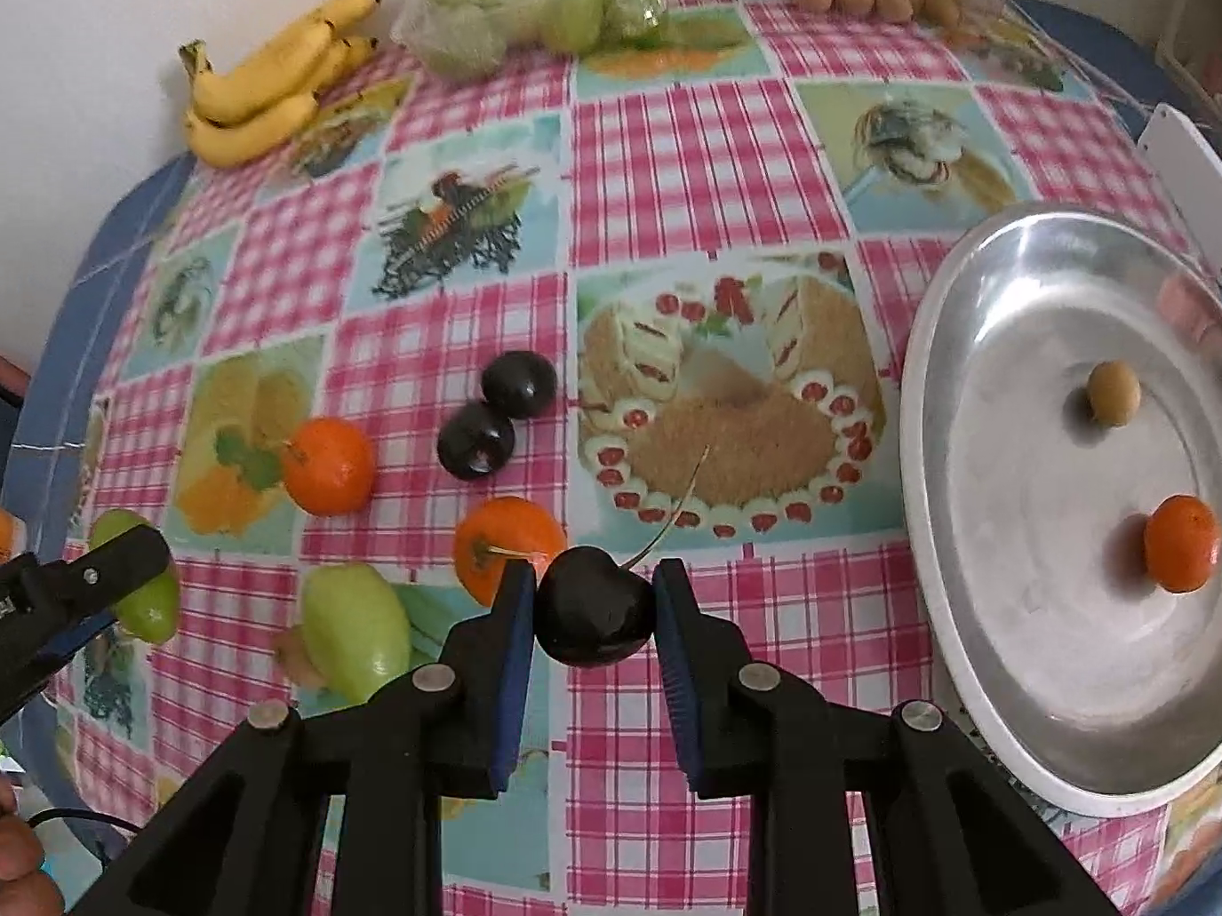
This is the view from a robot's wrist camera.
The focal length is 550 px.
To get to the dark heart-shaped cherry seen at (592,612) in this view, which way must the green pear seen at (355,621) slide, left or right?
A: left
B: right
B: right
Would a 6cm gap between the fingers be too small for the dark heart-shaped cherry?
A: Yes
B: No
B: No
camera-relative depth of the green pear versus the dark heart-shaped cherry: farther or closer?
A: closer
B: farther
B: farther
